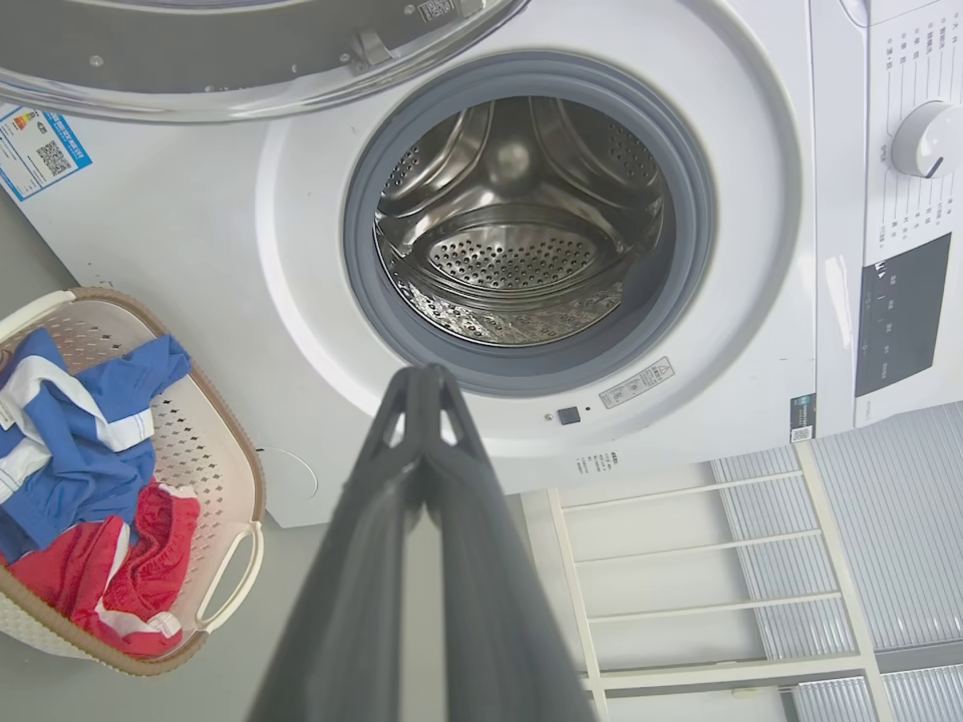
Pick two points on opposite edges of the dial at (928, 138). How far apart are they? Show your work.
Physical size ≈ 5.7 cm
Edges: (922, 177), (935, 102)
Size in pixels = √((935 - 922)² + (177 - 102)²) = 76 px
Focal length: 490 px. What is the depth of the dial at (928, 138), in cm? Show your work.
Distance = focal length · physical size / size in pixels = 490 · 5.7 / 76 = 36.8 cm
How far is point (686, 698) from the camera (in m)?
1.661
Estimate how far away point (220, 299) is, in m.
0.518
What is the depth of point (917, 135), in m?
0.365
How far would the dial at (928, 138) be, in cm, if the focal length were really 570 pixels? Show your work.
Distance = focal length · physical size / size in pixels = 570 · 5.7 / 76 = 42.8 cm
